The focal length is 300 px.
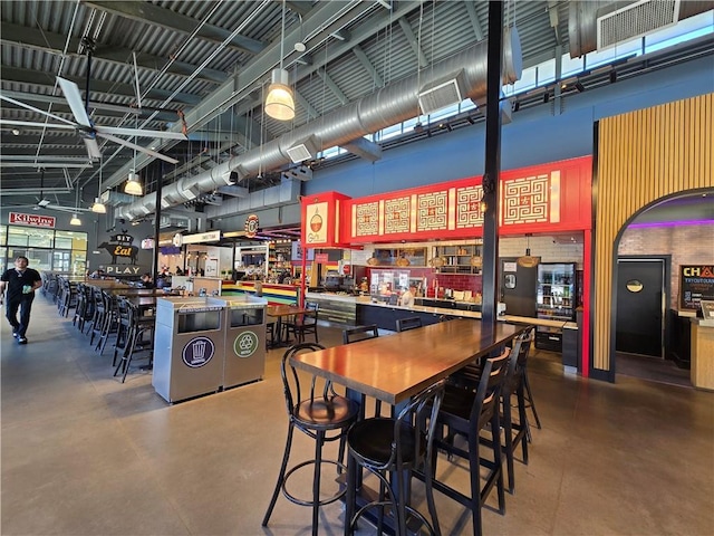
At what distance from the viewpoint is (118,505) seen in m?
1.88

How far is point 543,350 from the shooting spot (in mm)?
6242

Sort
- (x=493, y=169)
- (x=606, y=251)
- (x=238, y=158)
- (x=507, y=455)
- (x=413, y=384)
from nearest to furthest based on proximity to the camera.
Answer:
1. (x=413, y=384)
2. (x=507, y=455)
3. (x=493, y=169)
4. (x=606, y=251)
5. (x=238, y=158)

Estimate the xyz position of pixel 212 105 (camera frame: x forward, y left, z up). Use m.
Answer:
(5.57, 2.67, 3.00)

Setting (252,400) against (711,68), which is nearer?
(252,400)

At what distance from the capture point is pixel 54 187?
14586mm

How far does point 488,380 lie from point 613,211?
4573 millimetres

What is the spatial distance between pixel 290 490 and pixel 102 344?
17.5 feet

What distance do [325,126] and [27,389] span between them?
5.42 m

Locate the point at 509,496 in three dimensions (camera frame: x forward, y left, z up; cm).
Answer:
(208, -105, -157)

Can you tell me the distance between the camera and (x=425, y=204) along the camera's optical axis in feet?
21.5

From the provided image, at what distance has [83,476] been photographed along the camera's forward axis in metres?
2.11

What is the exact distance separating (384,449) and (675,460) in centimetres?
284

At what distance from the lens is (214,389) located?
142 inches

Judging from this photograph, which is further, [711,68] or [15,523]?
[711,68]

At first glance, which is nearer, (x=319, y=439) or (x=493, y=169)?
(x=319, y=439)

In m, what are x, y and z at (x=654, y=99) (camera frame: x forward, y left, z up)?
(5.10, -5.03, 2.84)

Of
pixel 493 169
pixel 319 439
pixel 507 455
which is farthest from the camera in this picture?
pixel 493 169

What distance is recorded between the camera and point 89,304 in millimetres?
6508

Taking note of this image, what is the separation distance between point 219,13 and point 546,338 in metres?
7.80

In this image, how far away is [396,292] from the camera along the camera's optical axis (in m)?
8.31

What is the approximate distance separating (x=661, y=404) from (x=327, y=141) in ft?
19.8

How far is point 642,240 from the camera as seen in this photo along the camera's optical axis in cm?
626
